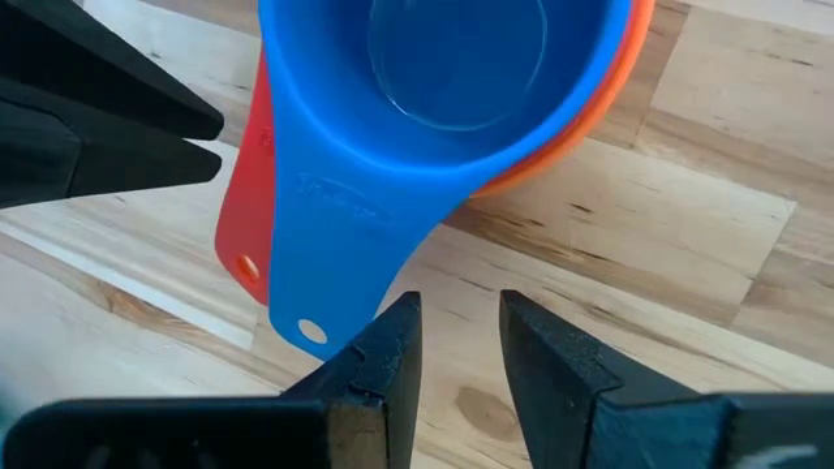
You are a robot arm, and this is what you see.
Q: Q: fingertip offset to the blue cup at (x=455, y=78) in gripper frame?
A: To get to the blue cup at (x=455, y=78): 0.001 m left, 0.055 m up and 0.043 m forward.
